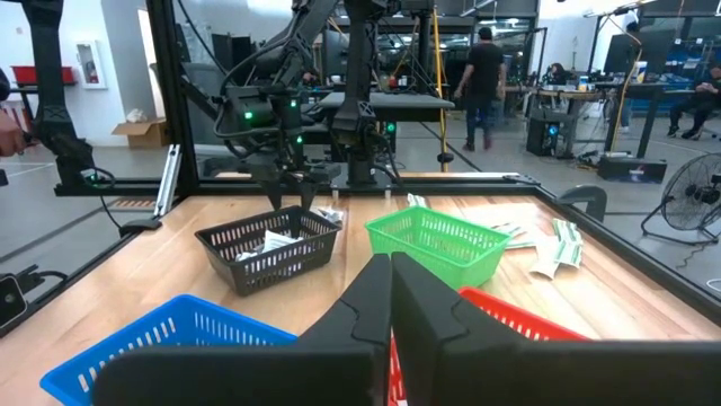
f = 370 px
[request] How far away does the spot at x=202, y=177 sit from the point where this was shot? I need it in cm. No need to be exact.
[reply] 83 centimetres
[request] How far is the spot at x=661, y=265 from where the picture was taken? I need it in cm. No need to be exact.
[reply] 47 centimetres
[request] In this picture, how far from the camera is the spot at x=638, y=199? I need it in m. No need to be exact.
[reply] 2.96 metres
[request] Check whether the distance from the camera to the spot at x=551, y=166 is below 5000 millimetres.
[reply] yes
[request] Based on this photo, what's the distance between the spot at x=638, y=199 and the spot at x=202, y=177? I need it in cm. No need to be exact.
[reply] 339 centimetres
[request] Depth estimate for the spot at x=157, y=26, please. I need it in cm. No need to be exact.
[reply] 68 centimetres
